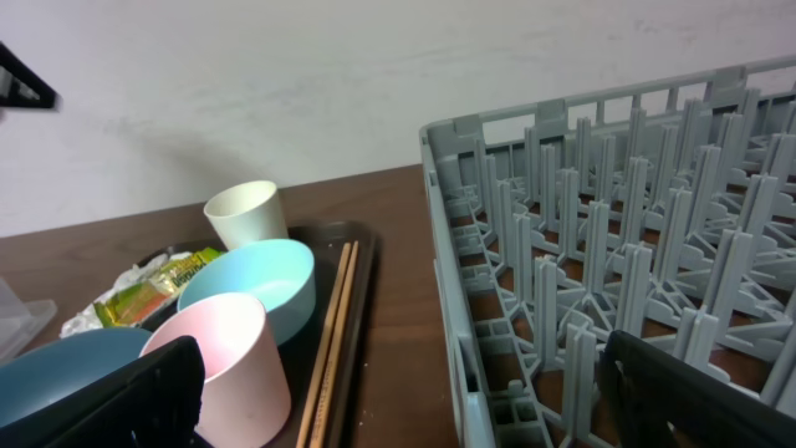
Operator: tell me up or down in the wrist image to point at the pink cup
Reply in plain English.
Robot: Down, toward the pink cup.
Operator: What's the approach distance from the fingertips to the pink cup? Round it. Reply in plain English.
Robot: The pink cup: 0.09 meters.
Operator: Left of the end effector or right of it, where's the black tray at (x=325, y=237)? Reply in plain English.
Robot: I'm going with left.
Operator: Moving forward 0.6 meters along where it's aimed, does the hand stay short of the black tray? Write 1 for yes and 0 for no.
Robot: 0
Operator: Is the pink cup on the left or right of the gripper as seen in the photo? Reply in plain English.
Robot: Going by the photo, left.
